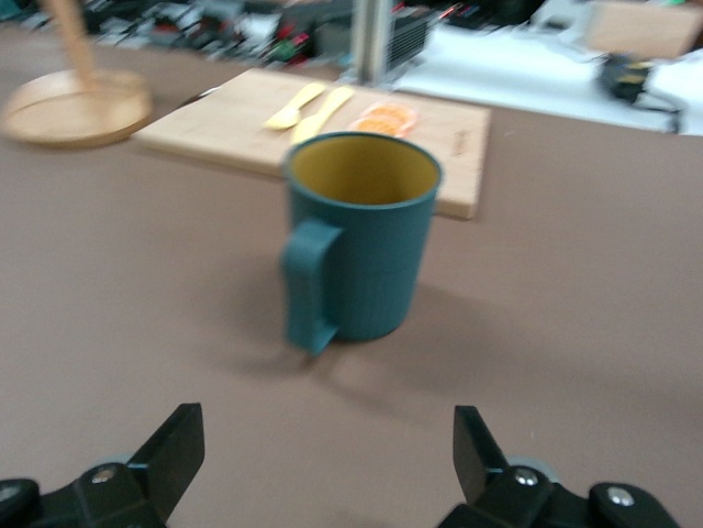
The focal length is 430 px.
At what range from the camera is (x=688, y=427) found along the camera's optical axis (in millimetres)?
224

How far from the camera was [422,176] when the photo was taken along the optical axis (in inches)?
9.30

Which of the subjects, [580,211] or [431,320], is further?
[580,211]

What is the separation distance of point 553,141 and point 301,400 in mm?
454

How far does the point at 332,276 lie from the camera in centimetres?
22.0

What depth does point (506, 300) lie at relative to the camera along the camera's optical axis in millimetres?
289

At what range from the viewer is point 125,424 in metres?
0.202

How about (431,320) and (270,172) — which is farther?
(270,172)

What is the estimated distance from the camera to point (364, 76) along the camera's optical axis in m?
0.595

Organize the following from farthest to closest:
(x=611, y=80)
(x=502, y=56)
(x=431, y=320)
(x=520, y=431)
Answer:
1. (x=502, y=56)
2. (x=611, y=80)
3. (x=431, y=320)
4. (x=520, y=431)

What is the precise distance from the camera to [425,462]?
0.199 metres

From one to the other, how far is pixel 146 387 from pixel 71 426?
0.035 m

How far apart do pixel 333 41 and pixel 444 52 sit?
0.883ft

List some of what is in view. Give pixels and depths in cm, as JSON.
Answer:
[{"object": "cup", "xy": [359, 235], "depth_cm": 20.3}, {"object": "handle", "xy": [313, 284], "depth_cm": 20.0}]

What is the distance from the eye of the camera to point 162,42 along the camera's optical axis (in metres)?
0.713

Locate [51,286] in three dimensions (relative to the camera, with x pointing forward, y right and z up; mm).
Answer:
(268, -193, -11)

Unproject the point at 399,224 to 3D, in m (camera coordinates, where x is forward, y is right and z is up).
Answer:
(0.204, 0.021, 0.021)
